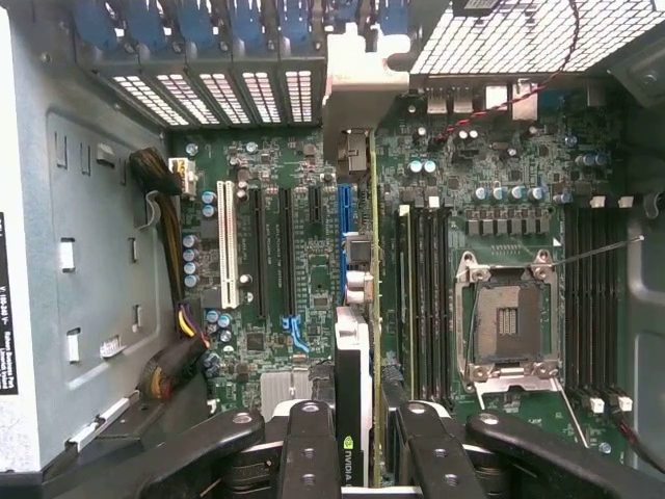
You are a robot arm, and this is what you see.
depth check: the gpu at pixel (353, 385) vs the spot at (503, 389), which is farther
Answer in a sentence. The spot at (503, 389), it's more distant.
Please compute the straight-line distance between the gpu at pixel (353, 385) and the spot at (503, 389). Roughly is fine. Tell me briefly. About 201 mm apart.
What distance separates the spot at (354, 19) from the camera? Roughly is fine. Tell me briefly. Around 174 mm.
